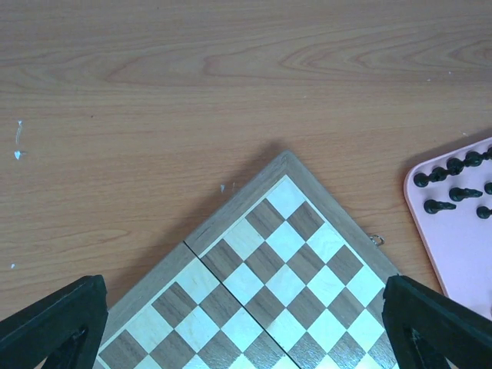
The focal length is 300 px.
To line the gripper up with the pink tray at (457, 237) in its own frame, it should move 10.1 inches to the right and 5.4 inches down.
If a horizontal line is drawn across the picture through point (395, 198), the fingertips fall below it.
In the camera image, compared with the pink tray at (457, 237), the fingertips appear lower.
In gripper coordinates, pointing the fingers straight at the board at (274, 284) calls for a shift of 1.1 inches to the right and 5.5 inches down.
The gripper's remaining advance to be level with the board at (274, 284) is 6.0 inches.
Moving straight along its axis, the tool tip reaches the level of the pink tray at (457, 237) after 9.0 inches.
